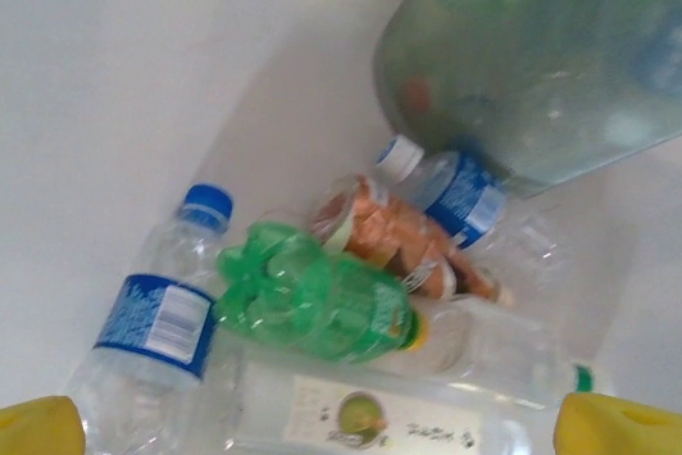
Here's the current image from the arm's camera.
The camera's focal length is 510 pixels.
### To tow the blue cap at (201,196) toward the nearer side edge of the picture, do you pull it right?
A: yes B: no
B

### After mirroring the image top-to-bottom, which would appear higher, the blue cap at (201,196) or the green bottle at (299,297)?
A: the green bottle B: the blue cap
A

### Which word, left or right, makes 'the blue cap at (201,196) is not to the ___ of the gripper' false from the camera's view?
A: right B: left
B

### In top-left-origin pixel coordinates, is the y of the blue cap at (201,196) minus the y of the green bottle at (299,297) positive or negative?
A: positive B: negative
B

